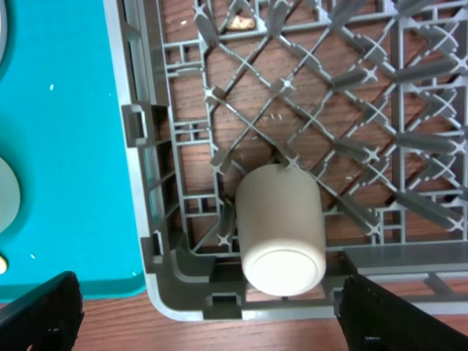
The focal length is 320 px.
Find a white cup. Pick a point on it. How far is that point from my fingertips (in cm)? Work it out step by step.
Where the fingertips would meet: at (208, 290), depth ≈ 9.5 cm
White cup: at (280, 234), depth ≈ 20.8 cm
Ahead = object depth - fingertip depth = 20.8 - 9.5 = 11.3 cm
Right of the fingertips ≈ 4.7 cm
Down from the fingertips ≈ 0.5 cm
Distance = √(ahead² + right² + down²) = √(11.3² + 4.7² + 0.5²) = 12.2 cm
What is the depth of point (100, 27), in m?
0.302
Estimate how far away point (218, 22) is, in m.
0.284
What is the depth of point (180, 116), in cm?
30.7
